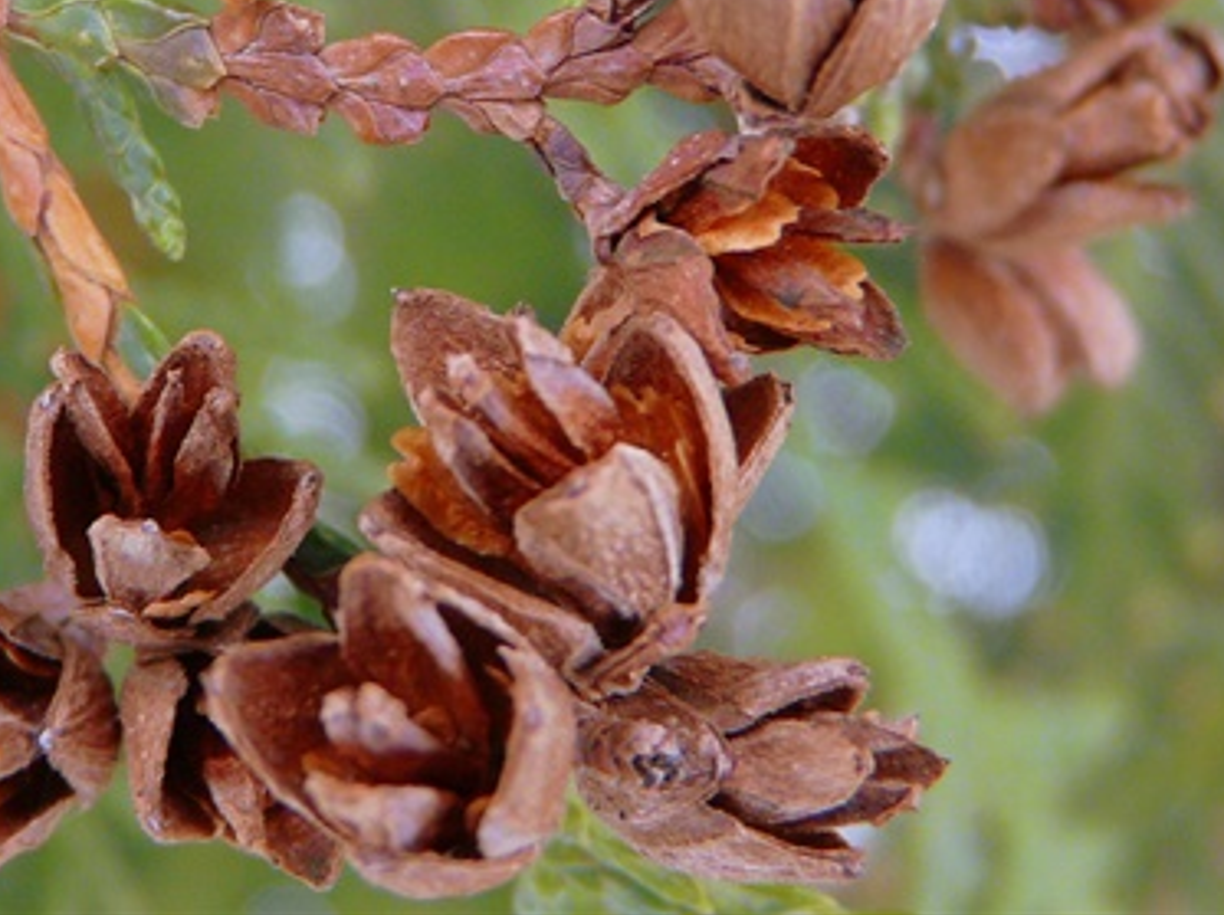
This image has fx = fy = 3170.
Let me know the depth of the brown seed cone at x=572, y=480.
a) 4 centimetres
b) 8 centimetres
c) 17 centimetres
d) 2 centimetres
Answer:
b
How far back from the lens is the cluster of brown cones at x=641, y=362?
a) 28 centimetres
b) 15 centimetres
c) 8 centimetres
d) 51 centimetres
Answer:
c
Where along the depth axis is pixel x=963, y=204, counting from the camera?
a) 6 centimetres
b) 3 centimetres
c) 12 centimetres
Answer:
c
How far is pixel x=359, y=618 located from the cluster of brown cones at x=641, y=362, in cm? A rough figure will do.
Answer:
1 centimetre
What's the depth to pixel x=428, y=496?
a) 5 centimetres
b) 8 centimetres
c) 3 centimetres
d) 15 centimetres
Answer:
b
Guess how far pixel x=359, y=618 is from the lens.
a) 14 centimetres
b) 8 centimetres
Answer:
b
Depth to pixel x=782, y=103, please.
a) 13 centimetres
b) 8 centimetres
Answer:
b
